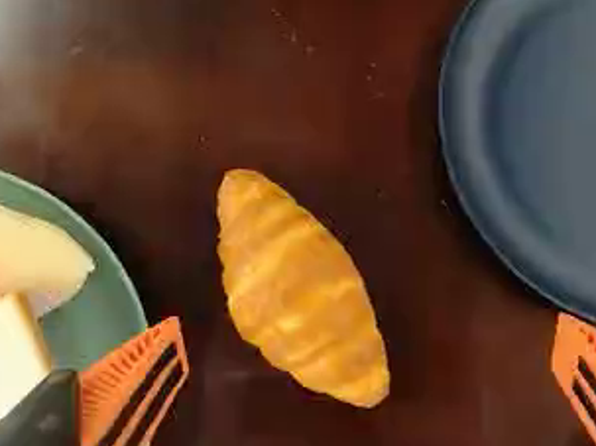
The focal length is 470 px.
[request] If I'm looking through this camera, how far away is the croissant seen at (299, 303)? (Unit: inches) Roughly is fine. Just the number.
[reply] 9
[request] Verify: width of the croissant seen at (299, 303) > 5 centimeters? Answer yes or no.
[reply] yes
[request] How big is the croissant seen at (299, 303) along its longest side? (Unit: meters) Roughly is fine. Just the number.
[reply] 0.12
